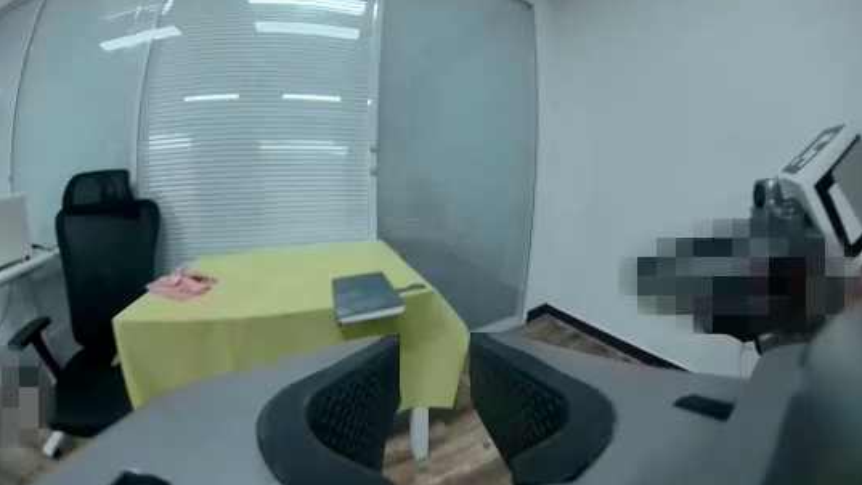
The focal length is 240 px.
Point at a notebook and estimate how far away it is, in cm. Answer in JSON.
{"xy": [368, 297], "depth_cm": 50.9}
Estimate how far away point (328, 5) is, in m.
0.875
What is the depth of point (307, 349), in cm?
46.0
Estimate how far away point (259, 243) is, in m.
0.894
